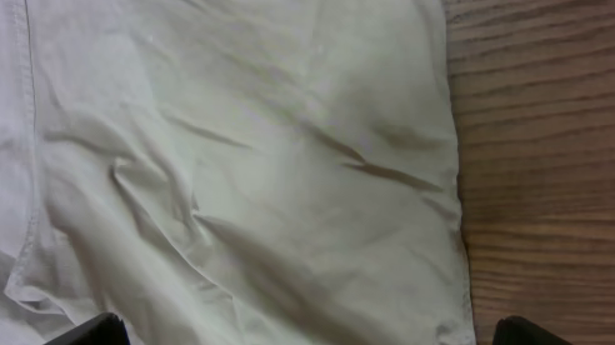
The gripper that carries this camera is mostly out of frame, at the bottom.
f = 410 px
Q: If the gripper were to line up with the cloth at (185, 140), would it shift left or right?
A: left
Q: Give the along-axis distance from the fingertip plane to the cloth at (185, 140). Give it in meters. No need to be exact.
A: 0.19 m
